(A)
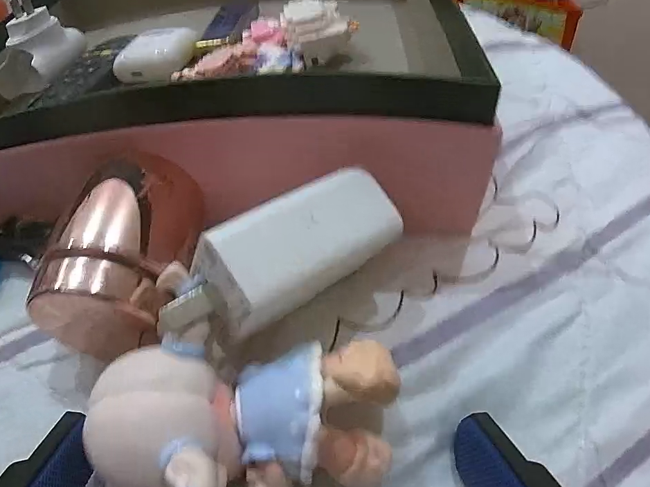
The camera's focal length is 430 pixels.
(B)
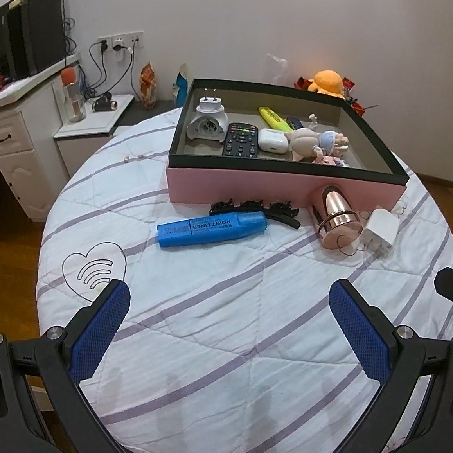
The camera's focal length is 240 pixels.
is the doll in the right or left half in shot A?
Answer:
Left.
